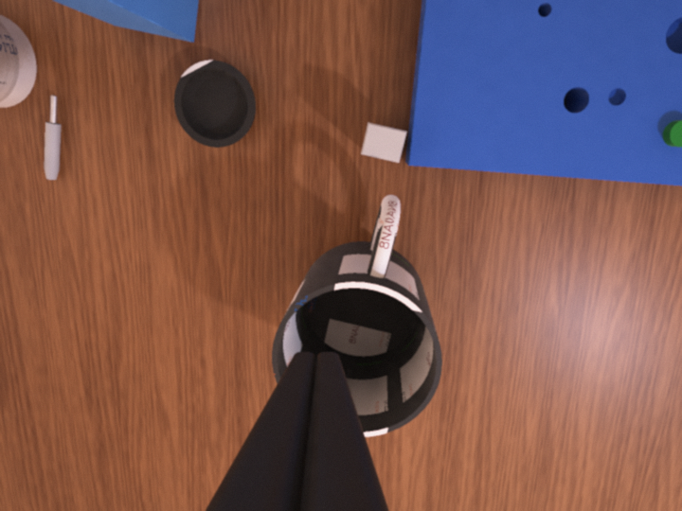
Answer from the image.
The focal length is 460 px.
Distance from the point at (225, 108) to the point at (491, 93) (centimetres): 16
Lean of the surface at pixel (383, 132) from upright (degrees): 89
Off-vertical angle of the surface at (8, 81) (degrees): 0
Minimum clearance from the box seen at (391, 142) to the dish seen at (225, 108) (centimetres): 7
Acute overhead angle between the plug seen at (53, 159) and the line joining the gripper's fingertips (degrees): 78
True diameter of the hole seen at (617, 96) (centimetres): 1
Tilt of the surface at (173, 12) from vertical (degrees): 0
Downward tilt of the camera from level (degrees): 74
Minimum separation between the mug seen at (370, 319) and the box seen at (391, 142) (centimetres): 2
